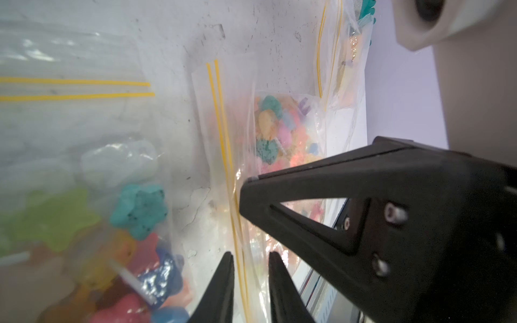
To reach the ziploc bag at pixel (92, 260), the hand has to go left.
